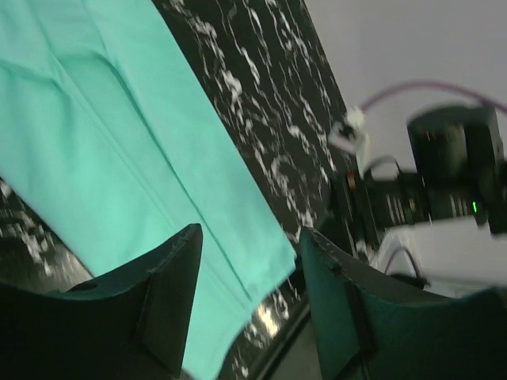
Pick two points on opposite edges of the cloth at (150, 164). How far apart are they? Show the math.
Physical span: about 23.4 cm
Opposite edges: (47, 223), (221, 125)
Span in pixels = sqrt((221 - 47)^2 + (223 - 125)^2) = 200 px
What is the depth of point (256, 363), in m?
0.44
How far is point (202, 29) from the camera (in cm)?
41.4
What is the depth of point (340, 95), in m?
0.63
